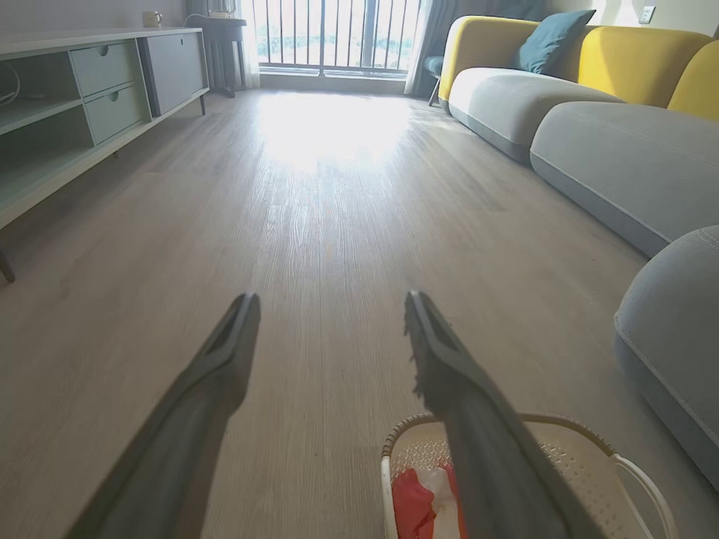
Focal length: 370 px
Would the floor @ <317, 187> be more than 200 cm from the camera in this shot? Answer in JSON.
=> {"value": false}
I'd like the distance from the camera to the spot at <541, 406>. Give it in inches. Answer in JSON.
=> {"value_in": 27.2}
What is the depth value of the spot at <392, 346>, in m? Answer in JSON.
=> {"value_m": 0.791}
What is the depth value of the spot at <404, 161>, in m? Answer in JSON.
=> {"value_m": 1.806}
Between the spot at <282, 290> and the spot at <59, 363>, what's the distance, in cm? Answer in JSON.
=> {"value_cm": 47.4}
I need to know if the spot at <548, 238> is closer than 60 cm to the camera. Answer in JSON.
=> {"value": false}
